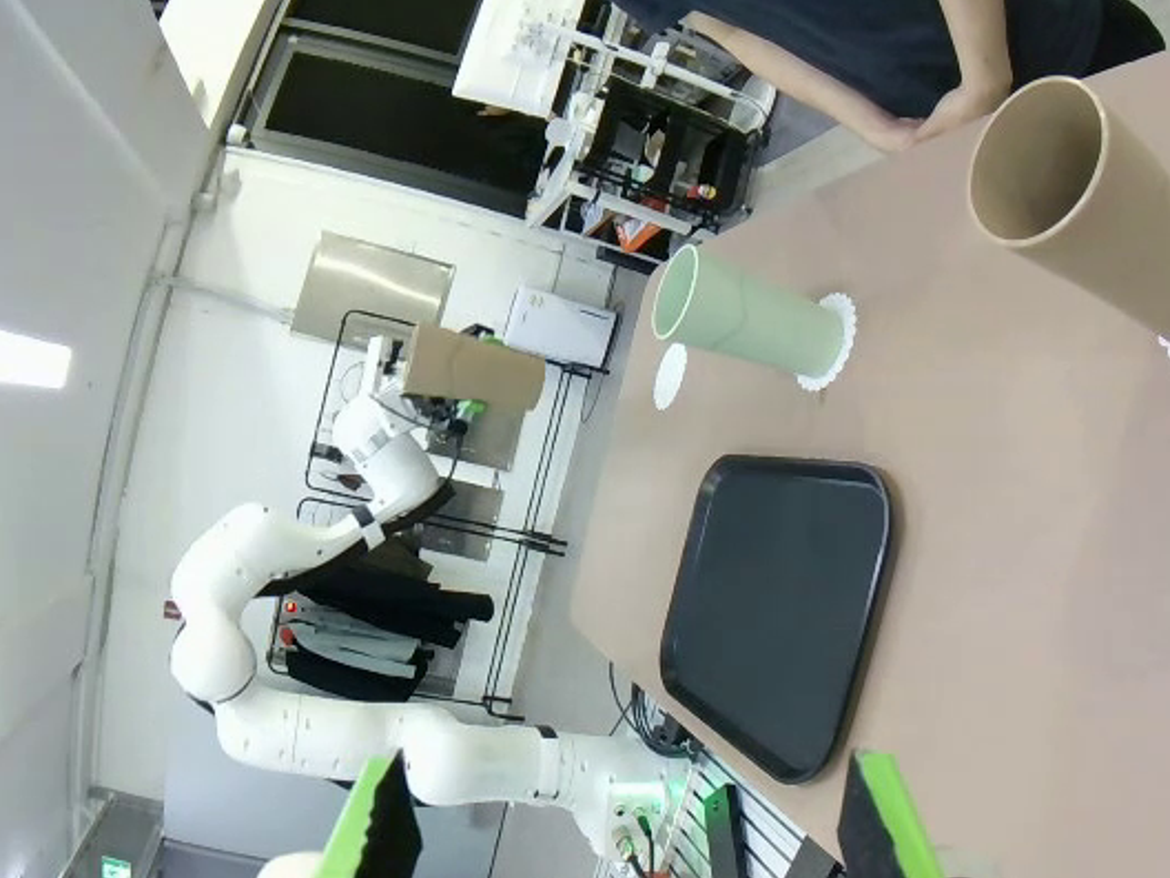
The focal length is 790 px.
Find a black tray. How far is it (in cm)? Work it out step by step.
Location: (765, 644)
Opposite edges: (739, 747), (810, 461)
Span in the image = sqrt((810 - 739)^2 + (747 - 461)^2) = 295 px
Physical span ≈ 26.5 cm
Depth = focal length * physical span / span in the image = 790 * 26.5 / 295 = 71.0 cm
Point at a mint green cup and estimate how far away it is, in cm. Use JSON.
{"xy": [716, 307], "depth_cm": 64.2}
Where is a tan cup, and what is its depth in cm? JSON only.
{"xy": [1100, 185], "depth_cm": 24.0}
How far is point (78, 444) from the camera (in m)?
3.40
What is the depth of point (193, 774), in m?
4.03
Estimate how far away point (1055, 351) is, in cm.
43.6
